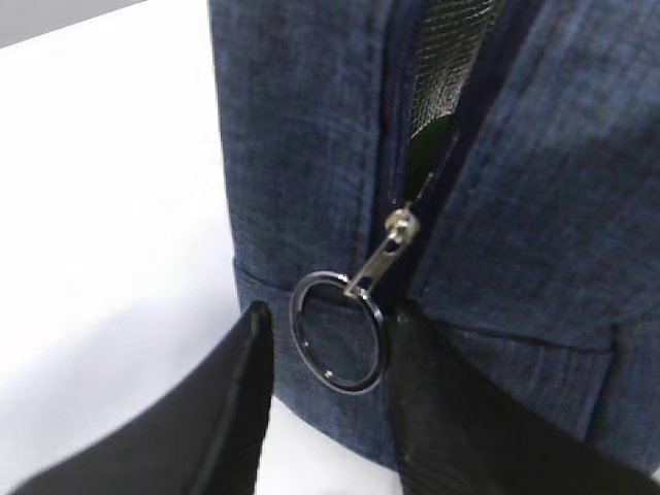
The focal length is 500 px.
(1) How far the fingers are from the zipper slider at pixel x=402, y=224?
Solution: 1.4 inches.
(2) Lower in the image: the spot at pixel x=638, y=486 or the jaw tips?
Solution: The spot at pixel x=638, y=486.
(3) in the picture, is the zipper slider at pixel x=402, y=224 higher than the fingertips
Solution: Yes.
